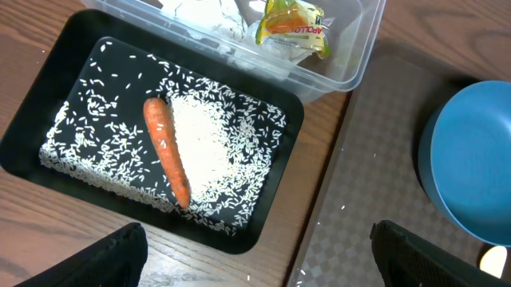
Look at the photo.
Query: Lateral offset direction of the pale blue bowl at pixel [465, 139] relative to the TCP: left or right?
a: right
b: left
Result: a
Query: Determine the axial distance between the fingertips and the black tray at pixel [91, 25].
a: 246 mm
b: 380 mm
Result: a
Query: How far is the black tray at pixel [91, 25] displaced vertically from the end effector's aim, in the end effector frame?
a: 65 mm up
b: 65 mm down
Result: a
Query: Which way to the carrot at pixel [156, 112] from the tool tip, left or right?
a: left
b: right
Result: a
Query: How far sideways must you move the gripper to be aligned with the black tray at pixel [91, 25]?
a: 186 mm right
b: 186 mm left
Result: b
Query: Quick one: depth of the pale blue bowl at pixel [465, 139]?
a: 361 mm
b: 195 mm
Result: a
Query: tcp to the carrot at pixel [156, 112] along the approach axis, how far
a: 198 mm
b: 76 mm
c: 122 mm
d: 320 mm
Result: a
